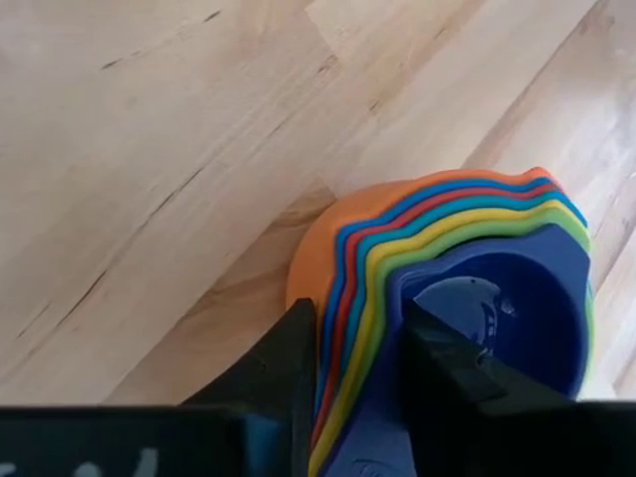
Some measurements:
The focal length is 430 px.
**Question:** Find out if the spot at pixel (288, 199) is farther than 14 inches from the camera
**Answer:** no

**Question:** Give me the depth of the spot at pixel (134, 372). Round it. Tell me briefly.
**Answer:** 5 inches, roughly.

**Question:** distance camera the spot at pixel (237, 196)
Round it. Tell me briefly.
**Answer:** Depth: 6 inches.

